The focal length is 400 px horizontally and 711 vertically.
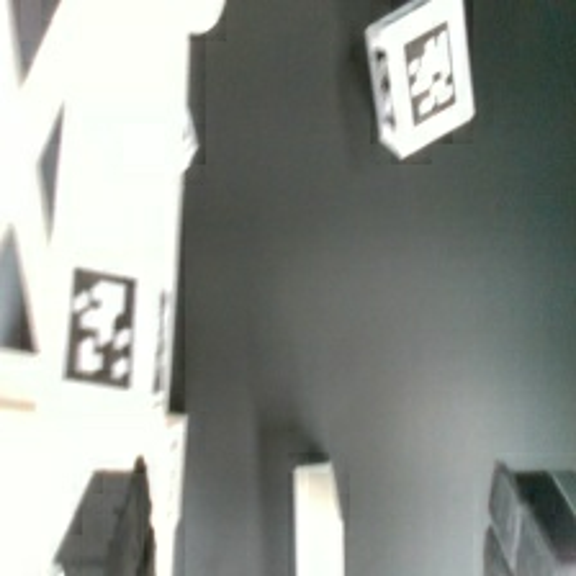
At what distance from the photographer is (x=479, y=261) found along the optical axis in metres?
0.217

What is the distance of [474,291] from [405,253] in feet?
0.137

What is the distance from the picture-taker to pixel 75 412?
0.122 metres

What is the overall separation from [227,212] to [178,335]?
0.045 m

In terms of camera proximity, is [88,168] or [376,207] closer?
[88,168]

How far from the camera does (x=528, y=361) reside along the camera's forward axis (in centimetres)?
23.1

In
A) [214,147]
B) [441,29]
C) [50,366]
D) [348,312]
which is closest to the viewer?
[50,366]

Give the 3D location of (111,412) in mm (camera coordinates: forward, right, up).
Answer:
(124, -55, -22)

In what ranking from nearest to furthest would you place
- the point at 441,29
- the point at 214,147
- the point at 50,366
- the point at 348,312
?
the point at 50,366
the point at 441,29
the point at 214,147
the point at 348,312

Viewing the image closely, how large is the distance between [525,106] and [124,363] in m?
0.196

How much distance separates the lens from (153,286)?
0.417 feet

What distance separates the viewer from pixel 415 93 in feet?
0.550

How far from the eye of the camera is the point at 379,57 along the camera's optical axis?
0.182m

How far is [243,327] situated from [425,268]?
98 millimetres

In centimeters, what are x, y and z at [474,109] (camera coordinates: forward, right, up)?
(20.1, 9.0, 4.8)

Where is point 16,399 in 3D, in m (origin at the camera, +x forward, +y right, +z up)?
(0.127, -0.086, -0.020)

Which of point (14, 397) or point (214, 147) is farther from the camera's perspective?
point (214, 147)

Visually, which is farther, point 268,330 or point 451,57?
point 268,330

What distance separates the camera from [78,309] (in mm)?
123

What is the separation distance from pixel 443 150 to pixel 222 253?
115 mm

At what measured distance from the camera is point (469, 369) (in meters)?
0.229

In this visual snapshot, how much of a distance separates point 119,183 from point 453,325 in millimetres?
174

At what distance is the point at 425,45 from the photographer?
0.165 m
